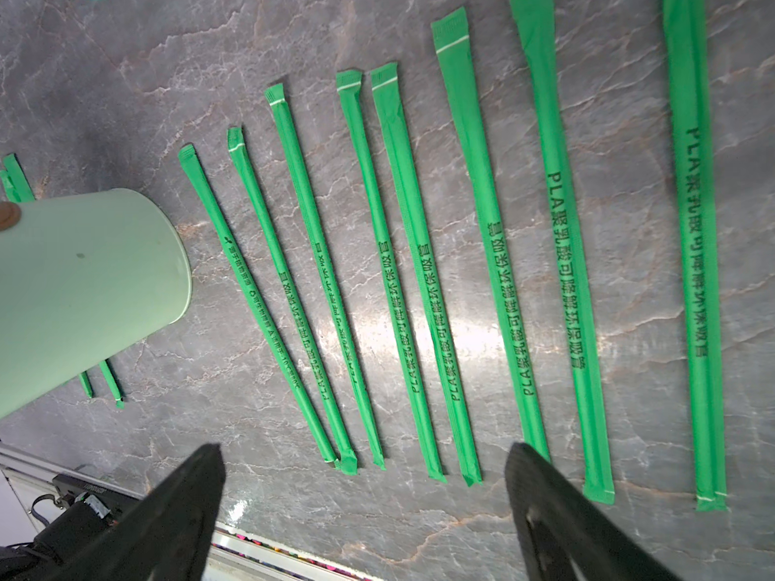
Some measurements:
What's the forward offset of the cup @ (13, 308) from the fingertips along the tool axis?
It's 7.3 centimetres.
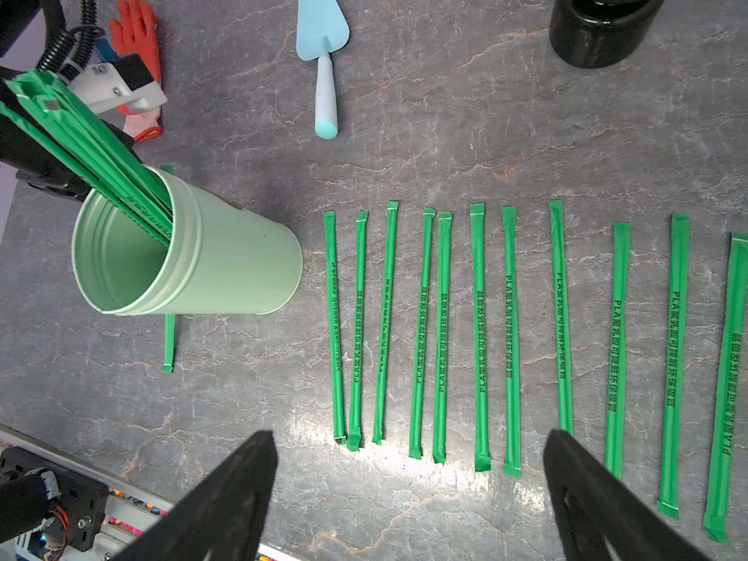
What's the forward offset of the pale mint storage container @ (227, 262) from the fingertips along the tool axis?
It's 18.7 centimetres.
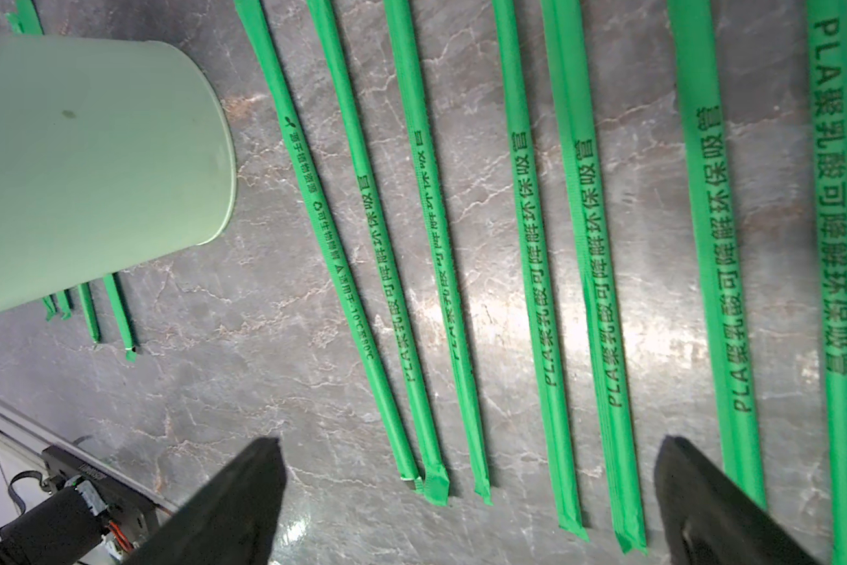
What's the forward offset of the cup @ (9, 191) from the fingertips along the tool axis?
It's 7.5 centimetres.
